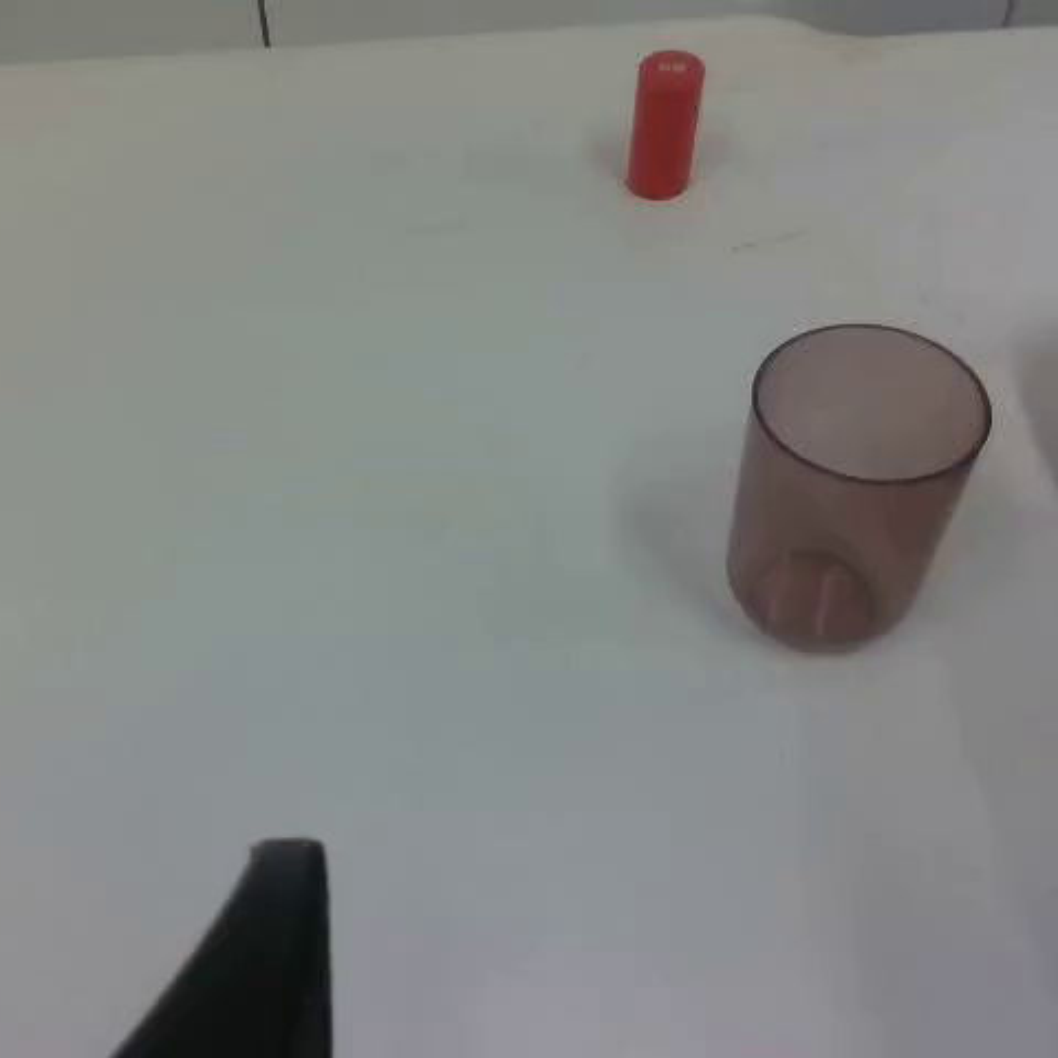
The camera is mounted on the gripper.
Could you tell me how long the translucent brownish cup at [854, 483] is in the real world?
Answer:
approx. 110 mm
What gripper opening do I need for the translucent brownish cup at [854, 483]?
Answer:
approx. 66 mm
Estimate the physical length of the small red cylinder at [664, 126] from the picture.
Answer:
approx. 65 mm
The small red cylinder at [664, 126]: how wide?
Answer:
approx. 27 mm
